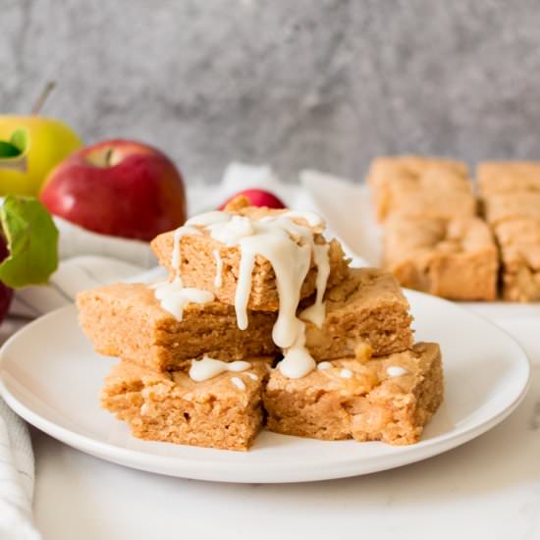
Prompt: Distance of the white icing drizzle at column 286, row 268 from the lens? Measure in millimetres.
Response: 468 millimetres

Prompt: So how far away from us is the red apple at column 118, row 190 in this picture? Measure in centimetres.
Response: 68.3 centimetres

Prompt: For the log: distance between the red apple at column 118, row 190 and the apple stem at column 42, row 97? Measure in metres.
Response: 0.134 metres

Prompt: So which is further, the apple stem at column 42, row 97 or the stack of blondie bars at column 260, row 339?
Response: the apple stem

